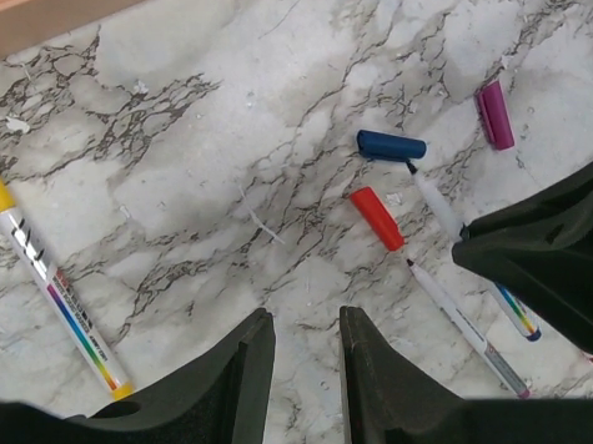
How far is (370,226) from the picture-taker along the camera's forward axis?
0.280 m

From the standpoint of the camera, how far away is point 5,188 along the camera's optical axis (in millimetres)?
217

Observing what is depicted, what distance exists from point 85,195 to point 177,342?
0.271ft

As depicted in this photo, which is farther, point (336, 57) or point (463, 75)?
point (463, 75)

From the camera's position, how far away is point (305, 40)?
0.269 m

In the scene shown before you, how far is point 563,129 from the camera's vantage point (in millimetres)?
331

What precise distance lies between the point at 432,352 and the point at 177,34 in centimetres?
22.7

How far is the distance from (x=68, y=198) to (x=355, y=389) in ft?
0.609

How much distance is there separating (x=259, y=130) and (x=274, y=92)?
0.071 feet

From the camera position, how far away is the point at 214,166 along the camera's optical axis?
25.2 cm

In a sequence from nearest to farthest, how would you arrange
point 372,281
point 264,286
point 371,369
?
1. point 371,369
2. point 264,286
3. point 372,281

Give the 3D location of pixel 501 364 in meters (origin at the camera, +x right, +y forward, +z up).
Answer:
(0.137, 0.312, -0.095)

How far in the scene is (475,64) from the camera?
0.306 meters

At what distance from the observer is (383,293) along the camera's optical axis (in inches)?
11.17

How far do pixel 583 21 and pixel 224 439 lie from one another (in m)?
0.379

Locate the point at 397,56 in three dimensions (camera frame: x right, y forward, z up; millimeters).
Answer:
(59, 288, 96)

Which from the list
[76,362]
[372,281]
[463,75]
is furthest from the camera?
[463,75]

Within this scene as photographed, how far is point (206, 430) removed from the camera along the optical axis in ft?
0.221

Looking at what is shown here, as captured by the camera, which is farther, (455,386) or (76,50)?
(455,386)

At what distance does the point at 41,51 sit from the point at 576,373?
1.253 feet

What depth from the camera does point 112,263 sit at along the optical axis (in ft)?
0.775

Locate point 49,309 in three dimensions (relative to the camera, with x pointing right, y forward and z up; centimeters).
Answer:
(-11.2, 22.7, -4.0)

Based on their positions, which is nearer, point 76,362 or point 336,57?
point 76,362
